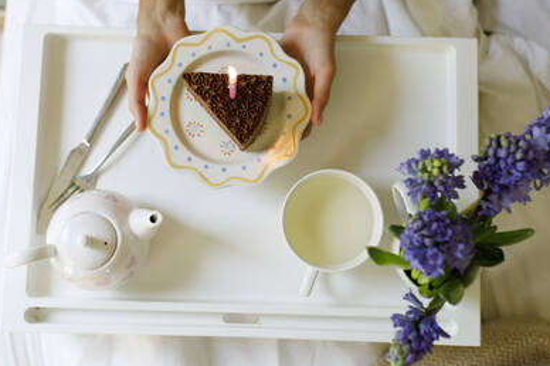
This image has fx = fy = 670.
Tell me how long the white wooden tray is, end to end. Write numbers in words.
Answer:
five hundred sixty-five millimetres
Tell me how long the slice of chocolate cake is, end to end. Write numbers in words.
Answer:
one hundred three millimetres
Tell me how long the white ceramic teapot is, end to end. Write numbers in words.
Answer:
one hundred seventy-five millimetres
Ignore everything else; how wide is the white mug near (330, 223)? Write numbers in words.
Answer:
one hundred fourteen millimetres
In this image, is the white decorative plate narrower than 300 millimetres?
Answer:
yes
